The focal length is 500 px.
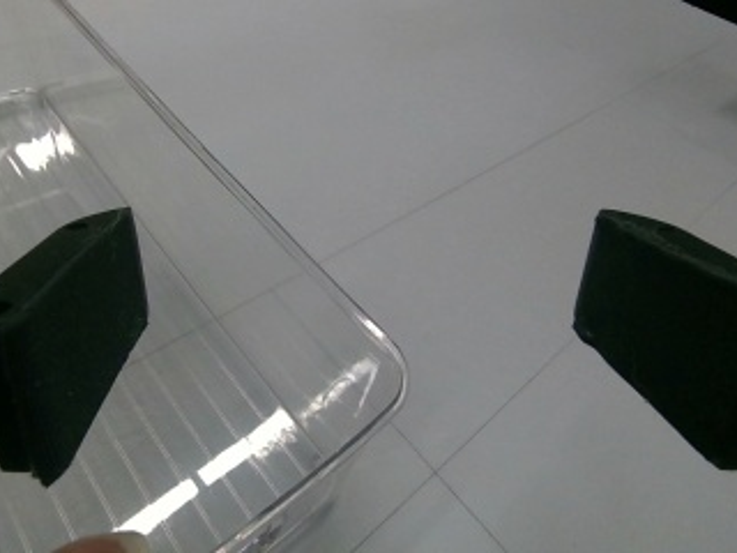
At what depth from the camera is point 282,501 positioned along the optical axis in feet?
0.279

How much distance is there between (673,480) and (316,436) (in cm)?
12.8

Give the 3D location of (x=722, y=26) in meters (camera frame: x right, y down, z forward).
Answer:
(0.346, -0.246, 0.517)

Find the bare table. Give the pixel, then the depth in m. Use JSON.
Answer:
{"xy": [484, 139], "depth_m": 0.301}

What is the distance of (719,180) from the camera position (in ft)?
1.064

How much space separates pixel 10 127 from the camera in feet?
0.753

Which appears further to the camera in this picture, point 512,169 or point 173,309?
point 512,169

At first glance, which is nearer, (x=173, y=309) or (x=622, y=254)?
(x=622, y=254)

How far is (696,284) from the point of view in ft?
0.241

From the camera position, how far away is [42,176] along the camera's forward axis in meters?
0.215

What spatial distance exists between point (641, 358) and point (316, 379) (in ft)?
0.381

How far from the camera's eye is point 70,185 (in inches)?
8.44

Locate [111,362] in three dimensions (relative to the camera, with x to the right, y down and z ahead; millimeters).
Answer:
(-43, 14, 80)

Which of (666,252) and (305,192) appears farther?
(305,192)

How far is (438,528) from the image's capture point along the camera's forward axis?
157 mm

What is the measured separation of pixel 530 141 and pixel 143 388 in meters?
0.256

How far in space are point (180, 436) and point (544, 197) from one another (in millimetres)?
217

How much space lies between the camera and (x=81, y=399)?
71mm
